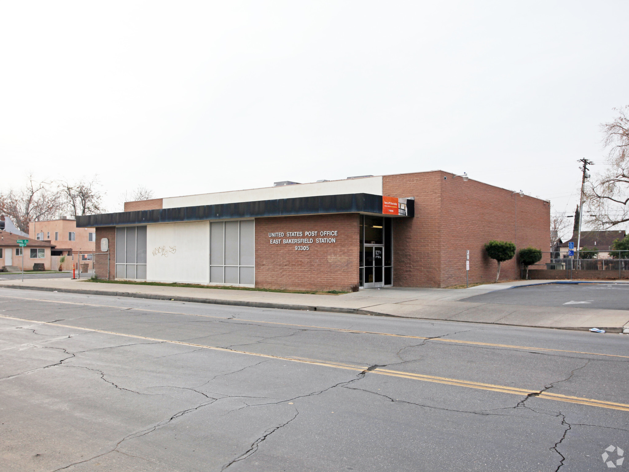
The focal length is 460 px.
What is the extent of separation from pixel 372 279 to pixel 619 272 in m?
17.2

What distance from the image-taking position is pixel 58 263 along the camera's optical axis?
182ft

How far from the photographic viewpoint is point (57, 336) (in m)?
10.6

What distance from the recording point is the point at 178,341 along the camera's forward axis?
9773mm

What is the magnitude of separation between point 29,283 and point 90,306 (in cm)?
1714

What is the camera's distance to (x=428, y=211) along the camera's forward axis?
2258 centimetres

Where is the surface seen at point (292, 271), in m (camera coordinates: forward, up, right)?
(22.67, -1.73, -1.07)

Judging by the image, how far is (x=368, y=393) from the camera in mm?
6102

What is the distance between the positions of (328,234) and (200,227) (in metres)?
8.74

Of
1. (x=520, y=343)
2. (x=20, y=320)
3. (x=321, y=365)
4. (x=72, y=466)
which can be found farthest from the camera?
(x=20, y=320)

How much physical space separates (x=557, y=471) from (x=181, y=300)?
688 inches

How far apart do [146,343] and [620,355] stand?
9005 millimetres

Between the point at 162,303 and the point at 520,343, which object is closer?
the point at 520,343

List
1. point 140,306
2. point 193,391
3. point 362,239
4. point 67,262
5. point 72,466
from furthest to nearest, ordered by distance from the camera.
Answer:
point 67,262 > point 362,239 > point 140,306 > point 193,391 > point 72,466

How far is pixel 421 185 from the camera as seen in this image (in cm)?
2283

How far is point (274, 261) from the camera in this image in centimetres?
2333

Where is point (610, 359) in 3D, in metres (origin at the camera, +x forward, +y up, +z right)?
(7.85, -2.09, 5.00)

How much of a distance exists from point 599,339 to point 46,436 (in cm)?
1028

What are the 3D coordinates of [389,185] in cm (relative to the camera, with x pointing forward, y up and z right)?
(2370, 256, 382)

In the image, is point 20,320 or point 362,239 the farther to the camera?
point 362,239

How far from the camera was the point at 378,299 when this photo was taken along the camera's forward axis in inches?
705

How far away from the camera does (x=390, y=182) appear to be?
2369cm

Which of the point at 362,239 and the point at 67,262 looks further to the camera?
the point at 67,262
